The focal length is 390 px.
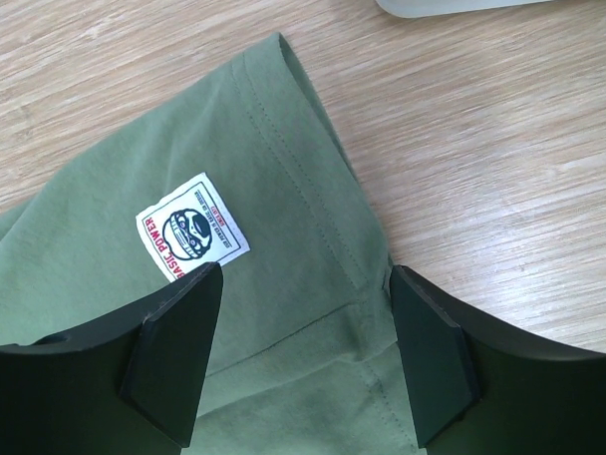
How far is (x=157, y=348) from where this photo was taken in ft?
0.30

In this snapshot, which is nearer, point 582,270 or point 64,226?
point 582,270

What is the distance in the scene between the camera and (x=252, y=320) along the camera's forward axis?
0.557ft

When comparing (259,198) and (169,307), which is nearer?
(169,307)

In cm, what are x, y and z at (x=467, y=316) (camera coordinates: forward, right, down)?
(9.3, 4.0, 2.2)

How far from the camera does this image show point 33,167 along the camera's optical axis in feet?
0.67

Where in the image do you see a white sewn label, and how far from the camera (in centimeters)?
(191,228), 17.0 centimeters

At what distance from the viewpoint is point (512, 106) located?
0.525ft

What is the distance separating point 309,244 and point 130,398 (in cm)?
9.7

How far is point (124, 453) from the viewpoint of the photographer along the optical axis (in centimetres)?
8.0

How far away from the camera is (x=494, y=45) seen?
160 mm

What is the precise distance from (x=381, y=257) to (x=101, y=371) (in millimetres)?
117

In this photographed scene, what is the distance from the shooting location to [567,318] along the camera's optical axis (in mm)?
161

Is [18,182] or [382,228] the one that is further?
[18,182]

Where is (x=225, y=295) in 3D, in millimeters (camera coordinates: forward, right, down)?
(171, -34, 30)

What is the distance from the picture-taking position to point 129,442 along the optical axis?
8.0 cm

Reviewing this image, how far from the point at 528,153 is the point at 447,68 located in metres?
0.05

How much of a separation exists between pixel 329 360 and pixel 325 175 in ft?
0.26
